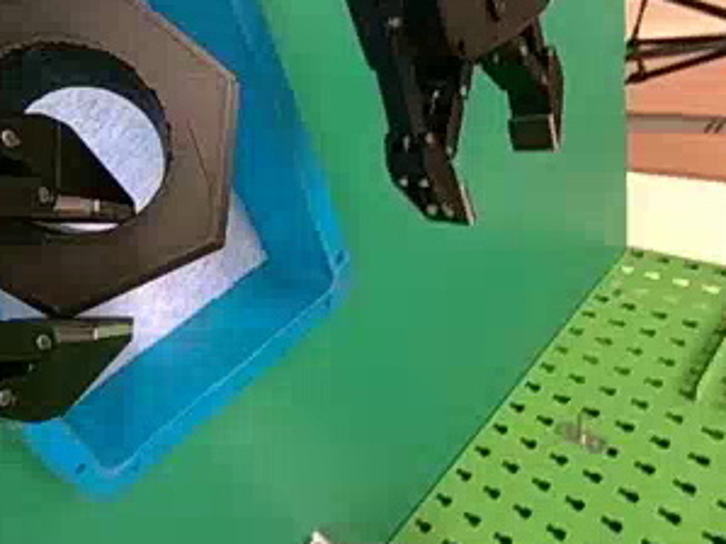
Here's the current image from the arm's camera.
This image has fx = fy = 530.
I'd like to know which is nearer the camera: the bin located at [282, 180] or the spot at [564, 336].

bin located at [282, 180]

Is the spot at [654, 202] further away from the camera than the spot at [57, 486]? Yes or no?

Yes

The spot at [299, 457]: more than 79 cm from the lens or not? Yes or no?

No

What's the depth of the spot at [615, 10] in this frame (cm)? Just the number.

83.4

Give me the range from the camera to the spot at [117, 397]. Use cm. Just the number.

36.3

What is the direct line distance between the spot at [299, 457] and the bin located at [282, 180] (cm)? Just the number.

34.4

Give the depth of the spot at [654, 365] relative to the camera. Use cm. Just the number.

86.6

